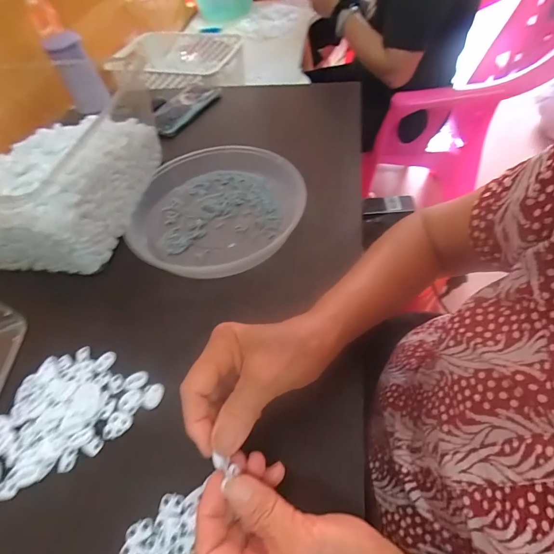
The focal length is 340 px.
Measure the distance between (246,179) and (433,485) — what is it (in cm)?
44.0

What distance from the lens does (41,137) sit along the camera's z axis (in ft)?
1.460

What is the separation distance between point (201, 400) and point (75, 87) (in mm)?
715

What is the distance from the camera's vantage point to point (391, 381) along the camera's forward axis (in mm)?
397

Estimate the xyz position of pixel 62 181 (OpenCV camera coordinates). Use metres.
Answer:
(-0.239, -0.107, 0.383)

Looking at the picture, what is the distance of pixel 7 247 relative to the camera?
41.1 centimetres

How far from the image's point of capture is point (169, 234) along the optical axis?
0.467 m

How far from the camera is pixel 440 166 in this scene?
3.689ft

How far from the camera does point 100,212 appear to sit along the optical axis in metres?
0.429

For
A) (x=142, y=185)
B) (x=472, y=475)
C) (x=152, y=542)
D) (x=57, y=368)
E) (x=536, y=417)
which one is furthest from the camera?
(x=142, y=185)

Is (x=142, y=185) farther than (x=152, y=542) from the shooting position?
Yes

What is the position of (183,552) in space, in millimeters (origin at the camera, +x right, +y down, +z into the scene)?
(-71, 211, 263)

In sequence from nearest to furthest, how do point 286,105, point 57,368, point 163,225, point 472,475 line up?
point 472,475
point 57,368
point 163,225
point 286,105

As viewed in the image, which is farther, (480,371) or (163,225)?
(163,225)

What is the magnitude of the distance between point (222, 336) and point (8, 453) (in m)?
0.253

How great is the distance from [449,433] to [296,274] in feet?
0.726

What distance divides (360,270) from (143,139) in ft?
1.324

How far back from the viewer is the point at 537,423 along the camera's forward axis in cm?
20.7

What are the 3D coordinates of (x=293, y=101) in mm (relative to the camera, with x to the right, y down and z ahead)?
(34, -373, 730)

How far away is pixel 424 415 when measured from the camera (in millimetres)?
329

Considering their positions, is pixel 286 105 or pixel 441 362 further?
pixel 286 105

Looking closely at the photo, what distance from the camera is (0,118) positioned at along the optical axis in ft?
1.830

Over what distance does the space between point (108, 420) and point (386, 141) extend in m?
0.982
